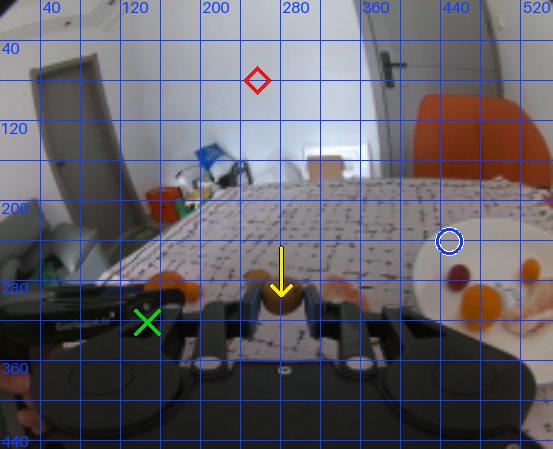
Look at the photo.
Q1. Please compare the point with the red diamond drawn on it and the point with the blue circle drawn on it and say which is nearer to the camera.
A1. the point with the blue circle drawn on it

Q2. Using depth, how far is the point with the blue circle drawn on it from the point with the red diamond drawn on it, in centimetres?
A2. Best guess: 176.0 cm.

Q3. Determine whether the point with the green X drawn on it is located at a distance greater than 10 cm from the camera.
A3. no

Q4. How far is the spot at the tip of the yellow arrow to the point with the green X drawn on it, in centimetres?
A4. Around 7.0 cm.

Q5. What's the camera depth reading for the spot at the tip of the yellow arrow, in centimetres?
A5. Roughly 12.8 cm from the viewpoint.

